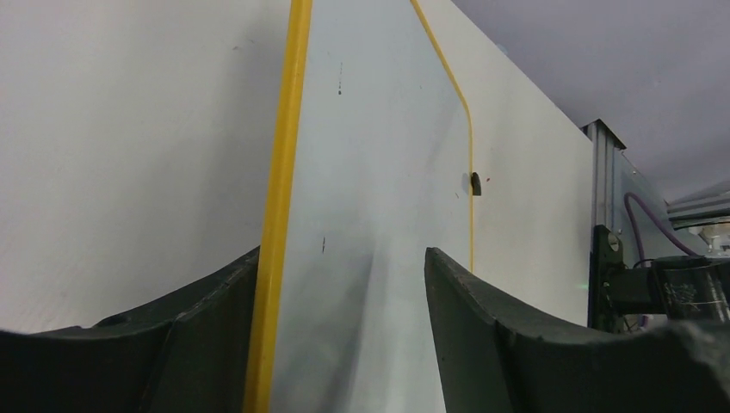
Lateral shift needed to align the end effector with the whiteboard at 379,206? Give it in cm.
right 1.2 centimetres
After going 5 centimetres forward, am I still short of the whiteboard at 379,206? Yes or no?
no
